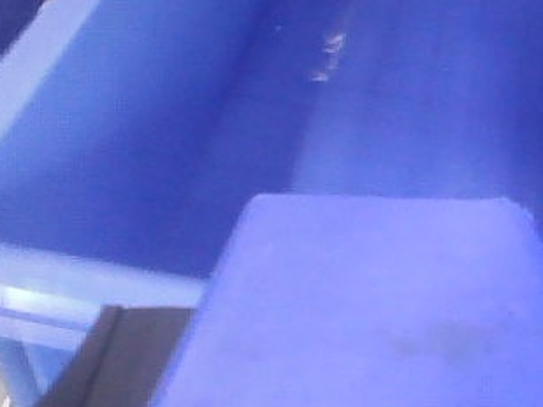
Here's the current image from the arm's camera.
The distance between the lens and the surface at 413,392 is 2.8 in.
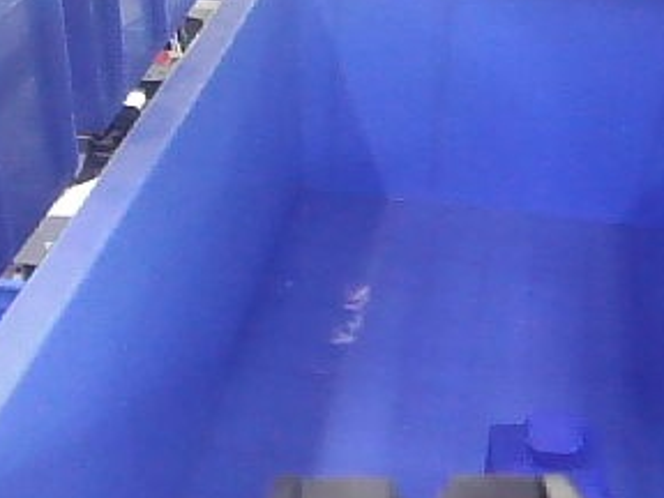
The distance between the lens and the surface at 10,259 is 25.9 in.
